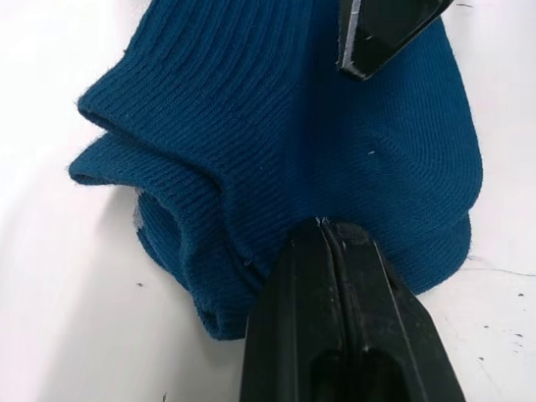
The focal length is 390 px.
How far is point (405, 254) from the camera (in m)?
0.096
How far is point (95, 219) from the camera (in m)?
0.114
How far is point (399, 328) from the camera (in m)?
0.060
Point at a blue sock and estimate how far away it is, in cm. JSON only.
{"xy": [242, 138], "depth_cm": 8.6}
